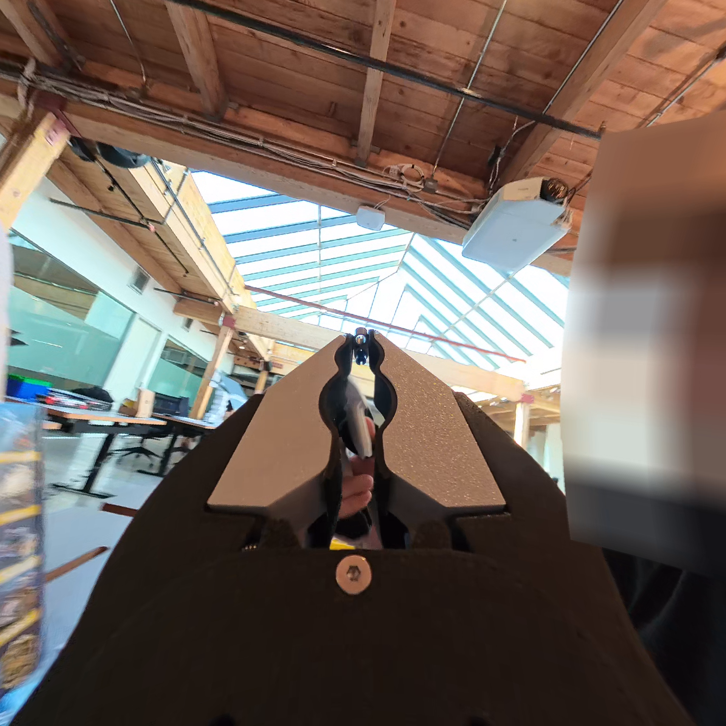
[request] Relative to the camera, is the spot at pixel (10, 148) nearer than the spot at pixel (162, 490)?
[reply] no
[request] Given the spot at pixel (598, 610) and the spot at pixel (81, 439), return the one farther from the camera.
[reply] the spot at pixel (81, 439)
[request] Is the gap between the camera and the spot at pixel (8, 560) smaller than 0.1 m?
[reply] no
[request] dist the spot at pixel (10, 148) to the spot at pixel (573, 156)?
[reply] ~4.27 m
